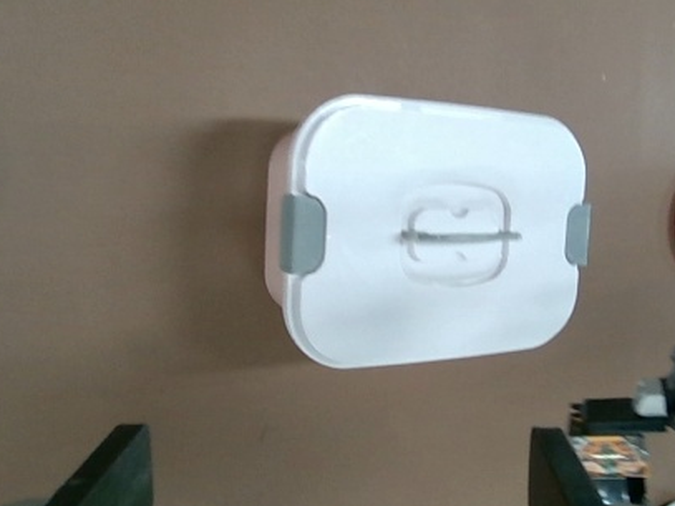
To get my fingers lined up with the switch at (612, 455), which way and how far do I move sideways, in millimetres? Right: 120 millimetres.
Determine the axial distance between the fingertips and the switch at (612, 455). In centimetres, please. About 13.2 centimetres.
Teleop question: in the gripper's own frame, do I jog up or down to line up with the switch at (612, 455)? Down.
